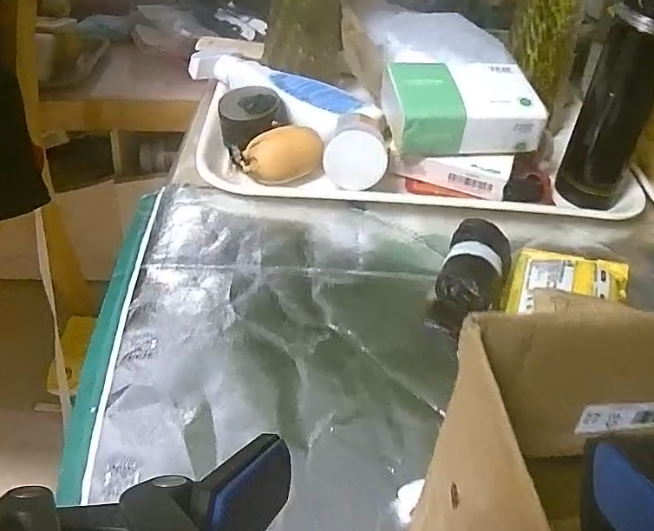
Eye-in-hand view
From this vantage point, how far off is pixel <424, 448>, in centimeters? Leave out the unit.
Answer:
37.4
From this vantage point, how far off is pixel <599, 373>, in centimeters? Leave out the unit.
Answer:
24.2
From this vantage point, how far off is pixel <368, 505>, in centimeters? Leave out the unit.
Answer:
34.2
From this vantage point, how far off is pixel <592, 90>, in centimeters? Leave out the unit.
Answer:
52.9
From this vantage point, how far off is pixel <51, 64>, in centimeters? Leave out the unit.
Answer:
86.9
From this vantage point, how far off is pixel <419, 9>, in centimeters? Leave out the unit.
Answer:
93.0
